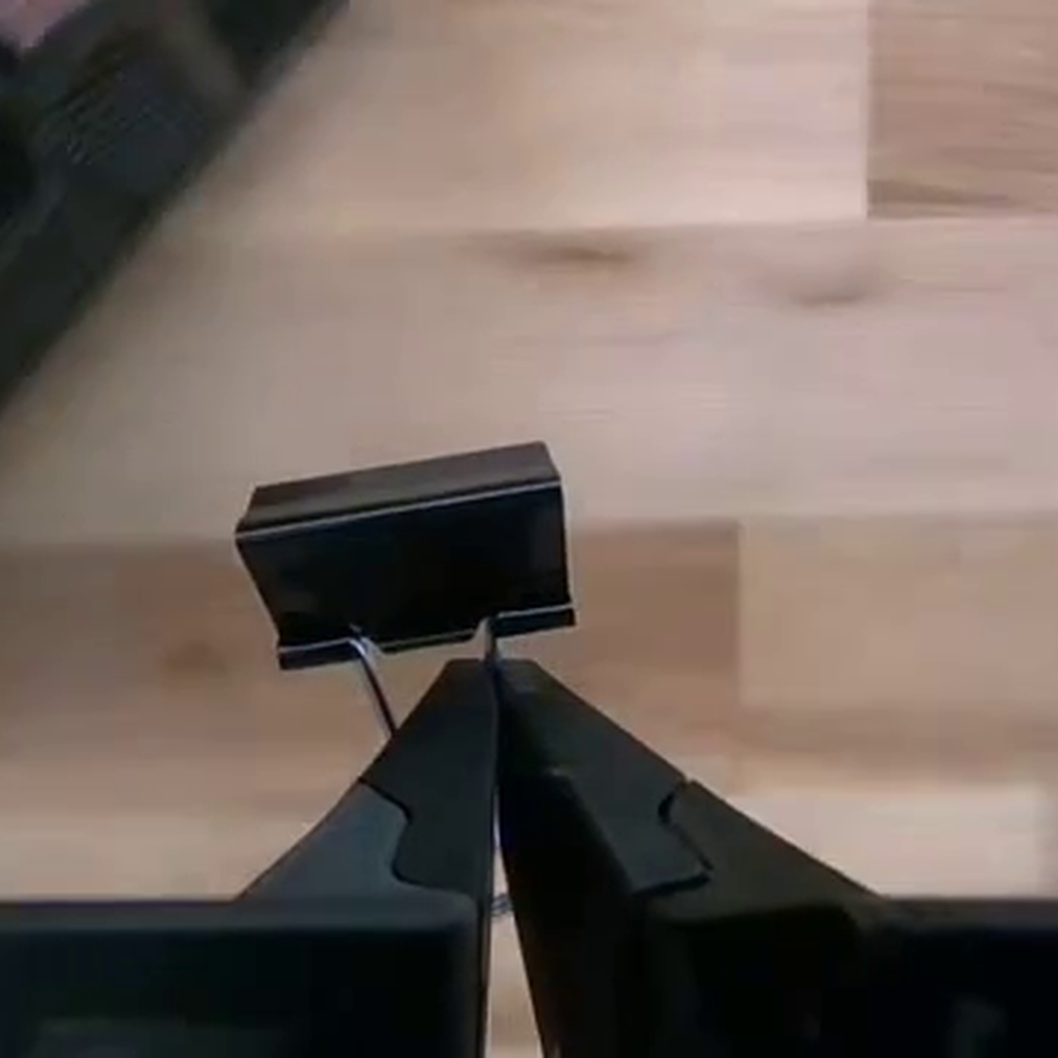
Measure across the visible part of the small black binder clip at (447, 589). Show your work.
Real size ≈ 3.5 cm
Endpoints: (271, 618), (564, 570)
Apparent size = √((564 − 271)² + (618 − 570)²) = 297 px
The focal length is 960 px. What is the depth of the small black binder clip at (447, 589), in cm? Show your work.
Depth = focal length × real size ÷ apparent size = 960 × 3.5 ÷ 297 = 11.3 cm
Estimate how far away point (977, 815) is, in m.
0.148
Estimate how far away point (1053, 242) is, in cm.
13.9
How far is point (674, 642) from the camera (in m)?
0.145
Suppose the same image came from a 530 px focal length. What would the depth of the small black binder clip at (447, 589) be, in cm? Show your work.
Depth = focal length × real size ÷ apparent size = 530 × 3.5 ÷ 297 = 6.2 cm
